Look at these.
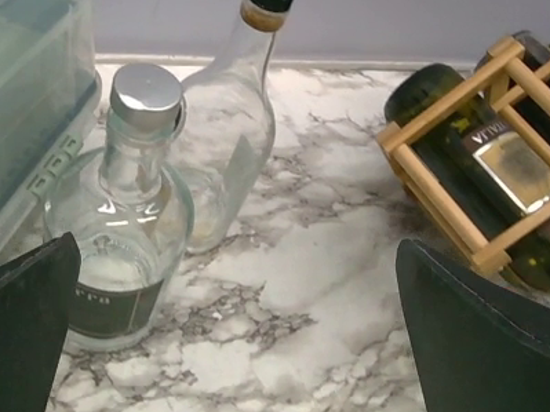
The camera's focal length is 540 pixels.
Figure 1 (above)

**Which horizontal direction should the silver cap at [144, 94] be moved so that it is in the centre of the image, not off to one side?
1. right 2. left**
1

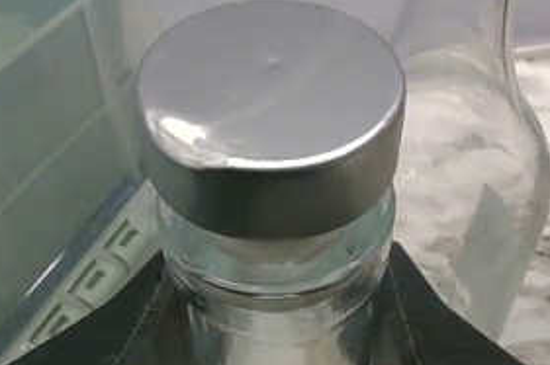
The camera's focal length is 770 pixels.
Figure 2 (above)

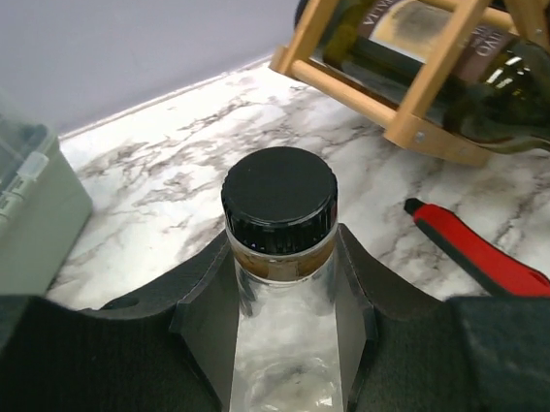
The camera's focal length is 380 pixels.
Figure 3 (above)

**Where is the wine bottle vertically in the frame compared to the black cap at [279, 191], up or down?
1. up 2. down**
1

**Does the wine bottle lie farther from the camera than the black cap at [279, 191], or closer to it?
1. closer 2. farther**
2

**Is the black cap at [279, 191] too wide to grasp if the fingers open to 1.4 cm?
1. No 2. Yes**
2

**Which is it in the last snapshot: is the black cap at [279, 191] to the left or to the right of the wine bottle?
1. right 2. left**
2

